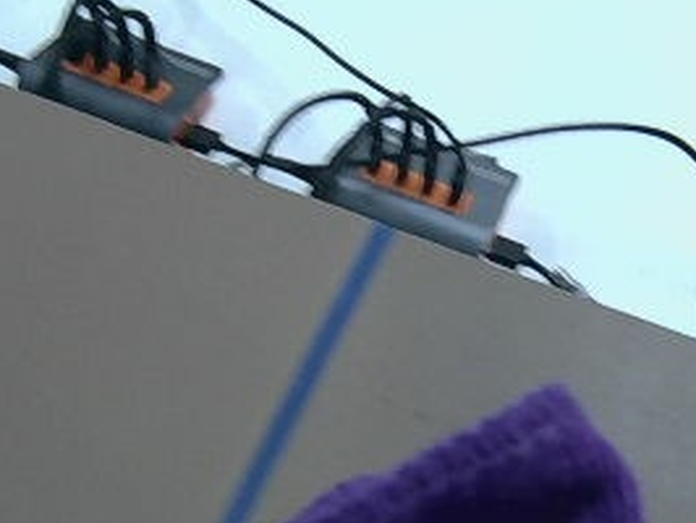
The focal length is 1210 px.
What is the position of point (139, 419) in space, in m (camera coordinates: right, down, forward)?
(-0.082, 0.063, 0.481)

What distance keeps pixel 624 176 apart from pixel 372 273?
20.9cm

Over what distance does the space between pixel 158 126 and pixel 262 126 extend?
0.060 m

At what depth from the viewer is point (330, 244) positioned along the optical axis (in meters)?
0.522

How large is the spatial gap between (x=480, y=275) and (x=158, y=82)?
9.40 inches

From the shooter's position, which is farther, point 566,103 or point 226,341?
point 566,103

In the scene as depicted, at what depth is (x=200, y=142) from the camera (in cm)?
65.6

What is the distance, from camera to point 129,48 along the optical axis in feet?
2.146

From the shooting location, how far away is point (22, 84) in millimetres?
656

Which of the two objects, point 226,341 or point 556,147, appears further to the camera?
point 556,147

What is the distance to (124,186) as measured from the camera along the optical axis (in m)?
0.539

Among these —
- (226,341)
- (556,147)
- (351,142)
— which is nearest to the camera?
(226,341)

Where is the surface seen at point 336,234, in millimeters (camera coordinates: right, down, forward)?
(-5, -11, 524)

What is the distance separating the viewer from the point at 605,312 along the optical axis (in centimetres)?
50.1

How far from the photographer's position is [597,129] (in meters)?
0.678

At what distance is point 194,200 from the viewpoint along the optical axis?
535mm

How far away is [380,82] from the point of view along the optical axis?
2.291 feet

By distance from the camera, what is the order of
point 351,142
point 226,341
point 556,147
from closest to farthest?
point 226,341 → point 351,142 → point 556,147

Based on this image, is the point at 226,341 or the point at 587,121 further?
the point at 587,121

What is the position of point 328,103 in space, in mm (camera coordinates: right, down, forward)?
(-10, -86, 684)

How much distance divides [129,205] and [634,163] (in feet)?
0.934

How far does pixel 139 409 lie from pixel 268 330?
61 mm
